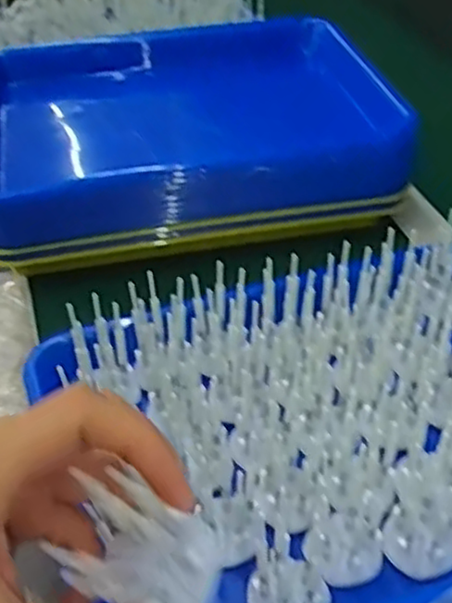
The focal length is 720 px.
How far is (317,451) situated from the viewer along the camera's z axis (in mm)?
392

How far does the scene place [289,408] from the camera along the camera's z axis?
406 mm

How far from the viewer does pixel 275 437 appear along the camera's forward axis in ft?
1.302

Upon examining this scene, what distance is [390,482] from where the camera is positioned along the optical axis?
0.376m

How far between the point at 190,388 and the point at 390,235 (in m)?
0.161

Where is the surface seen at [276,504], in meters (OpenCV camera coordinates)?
(0.026, 0.105, 0.363)

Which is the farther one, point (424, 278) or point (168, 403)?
point (424, 278)

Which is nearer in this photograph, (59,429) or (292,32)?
(59,429)

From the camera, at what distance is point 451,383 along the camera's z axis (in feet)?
1.381

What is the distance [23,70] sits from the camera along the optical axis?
62.2 centimetres

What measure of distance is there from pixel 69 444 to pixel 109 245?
30.8 centimetres

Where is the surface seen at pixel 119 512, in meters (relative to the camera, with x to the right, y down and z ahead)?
(-0.034, 0.067, 0.223)

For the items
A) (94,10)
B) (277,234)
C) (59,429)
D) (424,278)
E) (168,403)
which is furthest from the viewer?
(94,10)

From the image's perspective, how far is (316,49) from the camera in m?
0.714

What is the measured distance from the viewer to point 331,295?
45.3 cm

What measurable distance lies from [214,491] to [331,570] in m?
0.074

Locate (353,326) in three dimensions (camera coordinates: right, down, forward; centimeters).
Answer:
(8.1, 1.6, 45.5)

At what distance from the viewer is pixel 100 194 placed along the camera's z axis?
0.524 meters

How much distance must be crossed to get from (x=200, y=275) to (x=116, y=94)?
0.973 ft

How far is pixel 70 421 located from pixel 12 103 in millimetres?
470

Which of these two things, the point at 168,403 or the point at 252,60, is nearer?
the point at 168,403

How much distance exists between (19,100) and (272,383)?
1.217 feet

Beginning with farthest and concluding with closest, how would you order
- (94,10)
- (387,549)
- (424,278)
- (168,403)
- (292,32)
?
(94,10), (292,32), (424,278), (168,403), (387,549)
